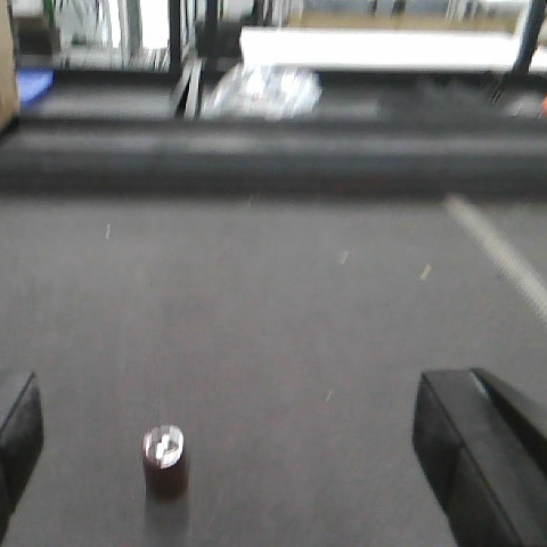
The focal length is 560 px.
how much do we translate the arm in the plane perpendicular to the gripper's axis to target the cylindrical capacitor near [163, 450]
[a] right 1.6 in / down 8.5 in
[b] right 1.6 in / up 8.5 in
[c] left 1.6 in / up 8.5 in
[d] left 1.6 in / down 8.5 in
[d] left 1.6 in / down 8.5 in
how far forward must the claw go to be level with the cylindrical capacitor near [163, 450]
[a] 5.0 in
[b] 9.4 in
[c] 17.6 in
[b] 9.4 in
